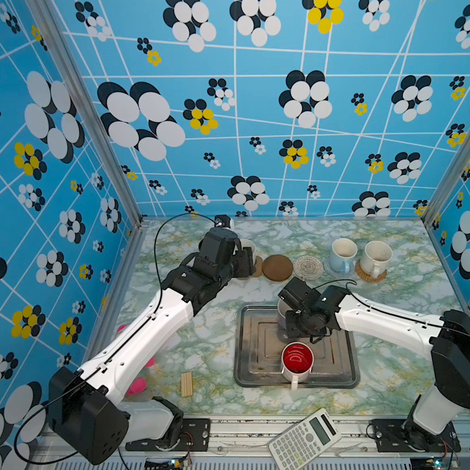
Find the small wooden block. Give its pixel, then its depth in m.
(186, 378), 0.828 m
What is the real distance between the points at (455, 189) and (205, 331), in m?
1.00
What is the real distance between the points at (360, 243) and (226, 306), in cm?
55.7
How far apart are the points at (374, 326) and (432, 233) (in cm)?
87.8
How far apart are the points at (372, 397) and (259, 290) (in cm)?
45.0
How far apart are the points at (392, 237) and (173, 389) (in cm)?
91.6
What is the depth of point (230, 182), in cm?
114.6
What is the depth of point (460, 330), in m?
0.46
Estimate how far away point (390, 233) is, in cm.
118.0
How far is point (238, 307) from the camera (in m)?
0.98
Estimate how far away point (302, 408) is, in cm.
79.6
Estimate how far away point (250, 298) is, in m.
1.01
